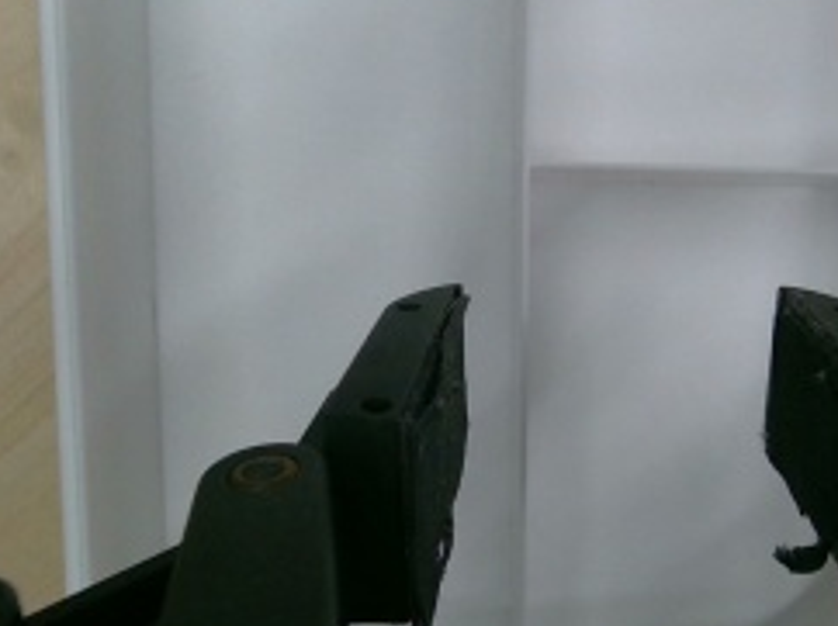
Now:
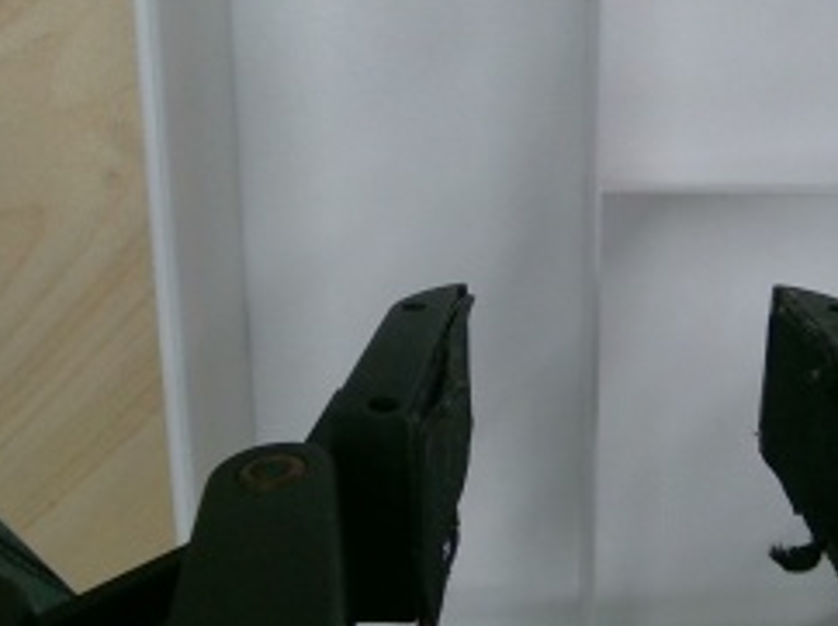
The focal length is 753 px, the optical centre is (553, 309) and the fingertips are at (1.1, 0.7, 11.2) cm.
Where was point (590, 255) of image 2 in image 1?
[519, 240]
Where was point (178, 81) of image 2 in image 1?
[85, 48]
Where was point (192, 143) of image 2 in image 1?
[98, 116]
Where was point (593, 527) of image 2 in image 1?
[524, 531]
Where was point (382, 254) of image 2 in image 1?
[305, 246]
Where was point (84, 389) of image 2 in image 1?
out of view
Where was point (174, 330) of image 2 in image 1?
[71, 324]
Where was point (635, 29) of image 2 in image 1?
[564, 13]
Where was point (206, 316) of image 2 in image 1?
[108, 311]
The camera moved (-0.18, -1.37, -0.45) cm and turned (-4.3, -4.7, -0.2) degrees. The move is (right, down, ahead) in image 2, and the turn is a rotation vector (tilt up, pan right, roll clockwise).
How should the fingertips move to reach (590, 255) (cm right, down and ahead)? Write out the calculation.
Match in image 1: (519, 240)
Lens distortion: small
Corrected for the turn = (519, 240) rotated by (4.3, 4.7, 0.2) degrees = (581, 182)
Disparity in y = 182 - 255 = -73 px
Pixels from centre = 182 - 309 = -127 px
Depth = (focal length * move down - pixels from centre * move ahead) / disparity = (753 * (-1.37) - (-127) * (-0.45)) / (-73) = (-1031.61 - 57.15) / (-73) = -1088.76 / (-73) = 14.9 cm
Right of the camera = (x - centre x) * depth / focal length = (590 - 553) * 14.9 / 753 = 0.7 cm
Down from the camera = (y - centre y) * depth / focal length = (255 - 309) * 14.9 / 753 = -1.1 cm
From the fingertips = (right, down, depth) - fingertips = (0.7, -1.1, 14.9) - (1.1, 0.7, 11.2) = (-0.4, -1.8, 3.7) cm
Is that point where the fingertips would close? no
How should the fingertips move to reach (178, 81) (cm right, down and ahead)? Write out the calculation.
Match in image 1: (85, 48)
Lens distortion: small
Corrected for the turn = (85, 48) rotated by (4.3, 4.7, 0.2) degrees = (156, -5)
Disparity in y = -5 - 81 = -86 px
Pixels from centre = -5 - 309 = -314 px
Depth = (focal length * move down - pixels from centre * move ahead) / disparity = (753 * (-1.37) - (-314) * (-0.45)) / (-86) = (-1031.61 - 141.3) / (-86) = -1172.91 / (-86) = 13.6 cm
Right of the camera = (x - centre x) * depth / focal length = (178 - 553) * 13.6 / 753 = -6.8 cm
Down from the camera = (y - centre y) * depth / focal length = (81 - 309) * 13.6 / 753 = -4.1 cm
From the fingertips = (right, down, depth) - fingertips = (-6.8, -4.1, 13.6) - (1.1, 0.7, 11.2) = (-7.9, -4.8, 2.4) cm
Is that point where the fingertips would close? no
